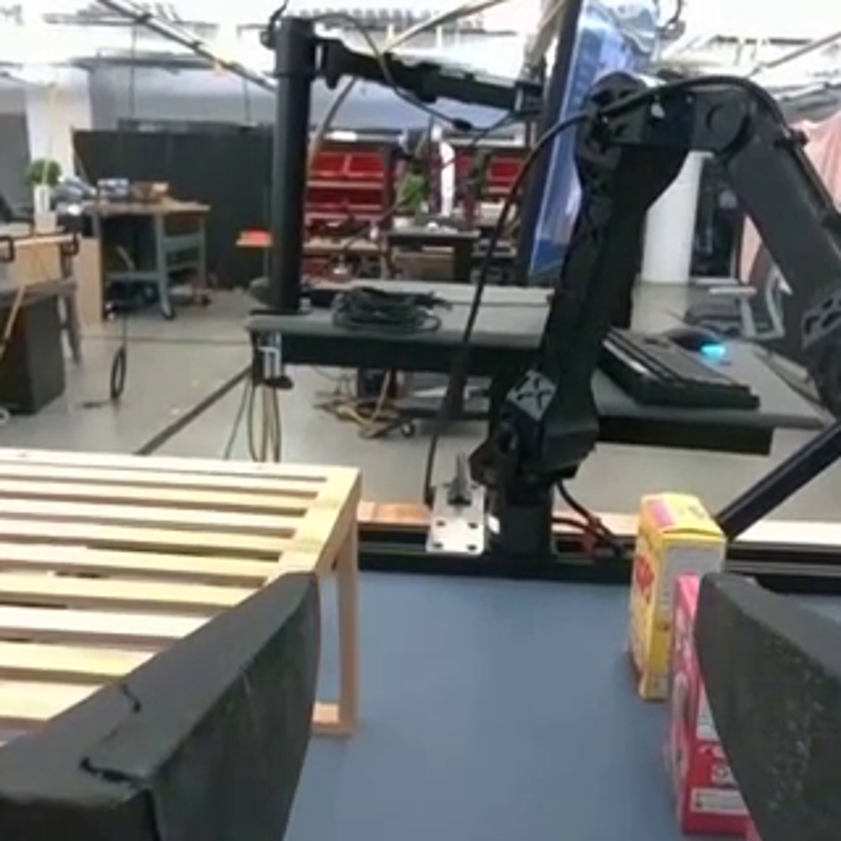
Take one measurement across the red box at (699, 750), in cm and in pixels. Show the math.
Actual size ≈ 11.5 cm
Edge pixels: (673, 618), (716, 835)
Size in the image = √((716 − 673)² + (835 − 618)²) = 221 px
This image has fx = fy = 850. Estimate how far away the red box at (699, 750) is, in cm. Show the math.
Depth = focal length × actual size ÷ size in the image = 850 × 11.5 ÷ 221 = 44.2 cm
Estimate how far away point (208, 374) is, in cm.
500.7
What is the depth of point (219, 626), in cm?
8.7
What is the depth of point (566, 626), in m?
0.669
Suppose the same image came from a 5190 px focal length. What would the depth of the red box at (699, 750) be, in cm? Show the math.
Depth = focal length × actual size ÷ size in the image = 5190 × 11.5 ÷ 221 = 270.1 cm
